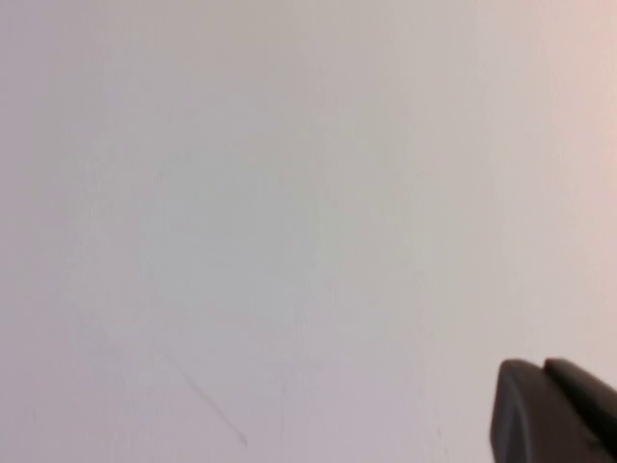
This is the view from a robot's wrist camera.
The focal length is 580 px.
Estimate the distance from the camera to point (571, 96). No need to be exact.
~47 centimeters
Point (503, 28) closer than 70 centimeters to the lens? True or false?
true
Find the distance between point (344, 145) and the camera. No need to be exact.
~47 centimeters
How far is point (550, 418) from where the picture was taken? No need to be exact.
~9 centimeters
What's farther from the viewpoint: point (569, 391) or point (472, 149)?
point (472, 149)
Depth reading at point (447, 95)? No need to be exact.
~47 centimeters
How far do you reckon point (569, 391) is from point (344, 145)? No need to be exact.
~38 centimeters
